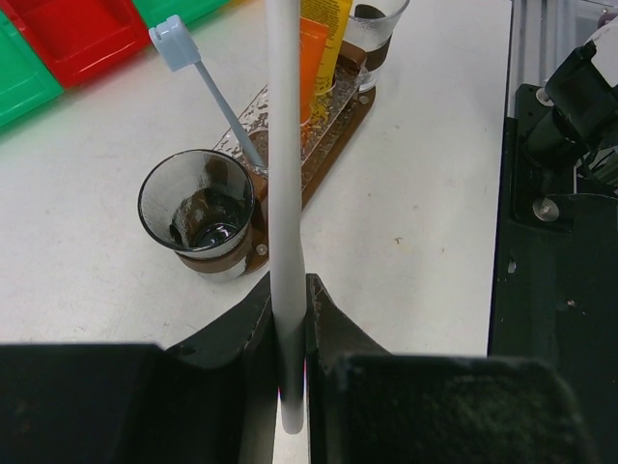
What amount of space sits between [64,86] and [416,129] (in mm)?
419

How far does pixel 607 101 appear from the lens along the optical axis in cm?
33.0

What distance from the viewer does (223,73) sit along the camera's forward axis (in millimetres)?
484

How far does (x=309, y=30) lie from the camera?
27.0 centimetres

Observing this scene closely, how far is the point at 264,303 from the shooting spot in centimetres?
10.7

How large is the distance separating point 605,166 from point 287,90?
50.2 centimetres

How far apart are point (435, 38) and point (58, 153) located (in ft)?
1.662

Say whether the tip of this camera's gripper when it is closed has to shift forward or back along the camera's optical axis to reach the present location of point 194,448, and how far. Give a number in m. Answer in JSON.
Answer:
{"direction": "back", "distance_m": 0.099}

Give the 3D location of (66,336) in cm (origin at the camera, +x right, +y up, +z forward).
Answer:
(-23.3, -9.7, 36.3)

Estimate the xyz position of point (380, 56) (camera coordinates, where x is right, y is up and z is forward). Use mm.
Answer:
(78, 190, 400)

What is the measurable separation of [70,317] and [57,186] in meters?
0.151

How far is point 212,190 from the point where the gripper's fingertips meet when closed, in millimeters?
195

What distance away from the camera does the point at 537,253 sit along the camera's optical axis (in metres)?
0.417

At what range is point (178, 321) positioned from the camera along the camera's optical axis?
374 mm

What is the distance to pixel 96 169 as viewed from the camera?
1.403ft

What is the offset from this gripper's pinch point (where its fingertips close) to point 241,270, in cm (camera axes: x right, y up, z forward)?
(-5.7, -1.5, 21.3)

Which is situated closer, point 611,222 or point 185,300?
point 185,300

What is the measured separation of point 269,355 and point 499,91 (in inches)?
20.57

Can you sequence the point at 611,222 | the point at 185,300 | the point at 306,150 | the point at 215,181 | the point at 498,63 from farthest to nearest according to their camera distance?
1. the point at 498,63
2. the point at 611,222
3. the point at 185,300
4. the point at 306,150
5. the point at 215,181

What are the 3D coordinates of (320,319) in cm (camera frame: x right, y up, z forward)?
(0.3, -2.1, 9.5)

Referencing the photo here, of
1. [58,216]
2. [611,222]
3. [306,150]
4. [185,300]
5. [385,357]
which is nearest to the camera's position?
[385,357]

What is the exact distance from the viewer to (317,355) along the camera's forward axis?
0.072m

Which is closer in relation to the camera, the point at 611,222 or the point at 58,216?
the point at 58,216

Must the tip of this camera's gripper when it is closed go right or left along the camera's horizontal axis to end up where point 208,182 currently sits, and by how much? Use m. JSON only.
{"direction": "left", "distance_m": 0.076}

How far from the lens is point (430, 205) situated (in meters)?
0.432

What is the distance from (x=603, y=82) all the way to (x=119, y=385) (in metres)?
0.432

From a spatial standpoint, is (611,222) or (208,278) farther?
(611,222)
